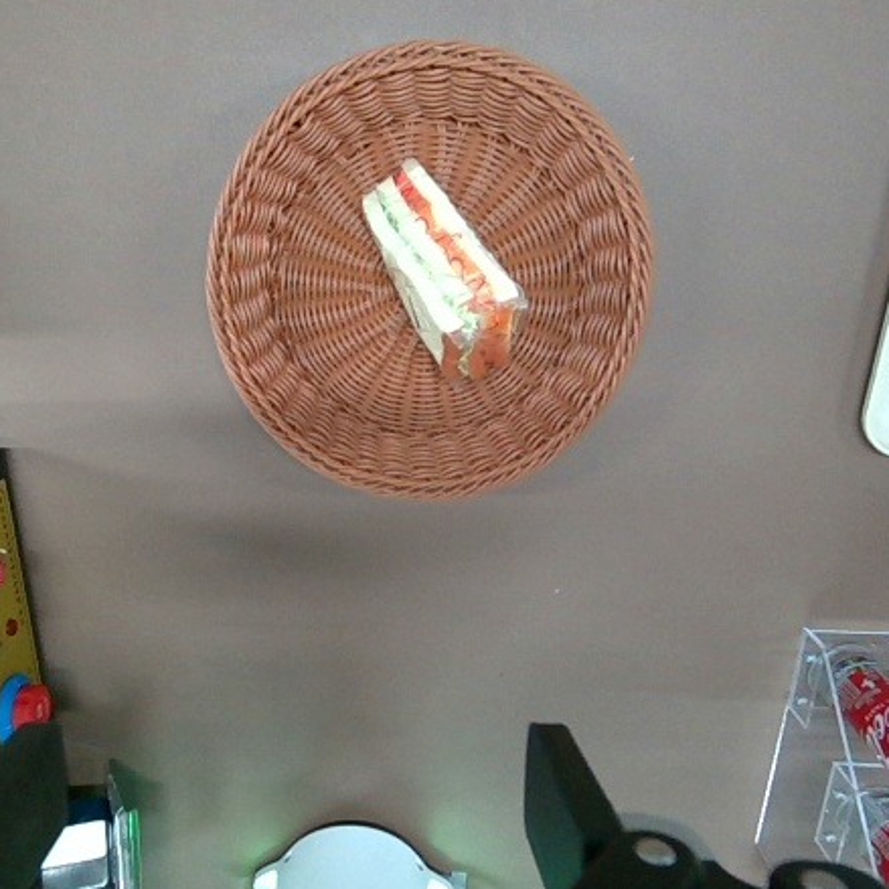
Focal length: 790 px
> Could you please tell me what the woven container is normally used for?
Holding or serving food and other items
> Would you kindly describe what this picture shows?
The picture shows a wrapped sandwich in a round wicker basket on a grey surface, with dark gripper fingers at the bottom, a clear rack of red cans at the lower right, and a few other objects partly visible around the edges.
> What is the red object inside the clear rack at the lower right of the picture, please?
It is a red drink can with white lettering.
> What's the as-the-crow-flies distance from the sandwich @ column 438, row 272 to the round reddish-brown wicker basket @ column 314, row 335 in meters?
roughly 0.133 m
> Edge to edge, how wide is the round reddish-brown wicker basket @ column 314, row 335 in meters?
0.290 m
